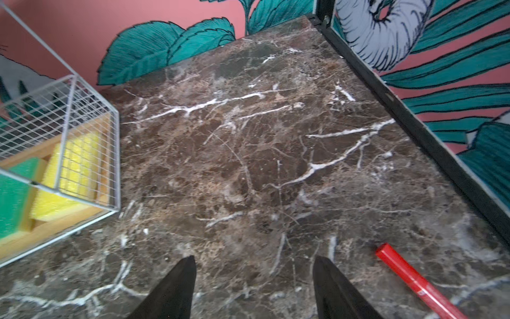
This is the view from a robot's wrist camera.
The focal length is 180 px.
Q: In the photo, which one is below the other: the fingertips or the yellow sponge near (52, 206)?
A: The fingertips.
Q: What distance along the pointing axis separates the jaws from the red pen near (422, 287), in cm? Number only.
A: 3.0
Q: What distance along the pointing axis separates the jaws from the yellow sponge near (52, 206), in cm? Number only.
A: 12.6
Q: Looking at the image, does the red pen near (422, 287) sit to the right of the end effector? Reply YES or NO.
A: YES.
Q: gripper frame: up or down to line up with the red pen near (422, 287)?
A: down
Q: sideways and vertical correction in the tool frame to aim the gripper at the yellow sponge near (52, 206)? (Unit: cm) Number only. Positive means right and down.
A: (-25.8, 6.1)
